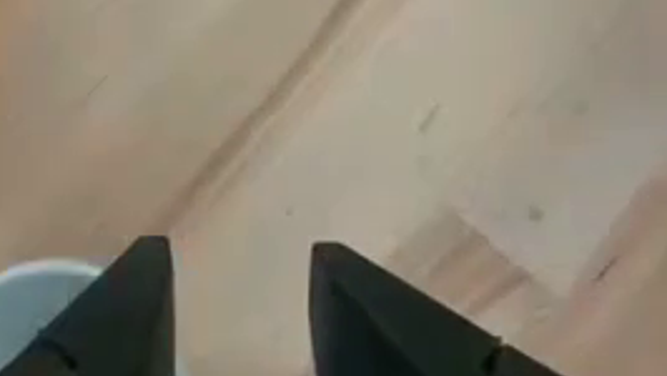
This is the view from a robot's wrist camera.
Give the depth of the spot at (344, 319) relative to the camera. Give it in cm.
9.1 cm
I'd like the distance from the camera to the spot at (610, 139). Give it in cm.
26.6 cm
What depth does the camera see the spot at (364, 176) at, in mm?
250 mm
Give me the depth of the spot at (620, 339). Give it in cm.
25.3 cm
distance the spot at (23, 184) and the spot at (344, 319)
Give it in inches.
6.6 in
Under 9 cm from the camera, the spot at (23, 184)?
No
